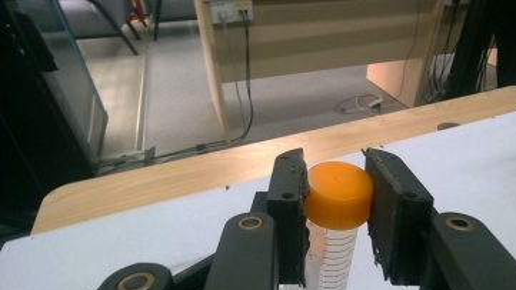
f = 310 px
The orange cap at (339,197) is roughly 18 millimeters across.
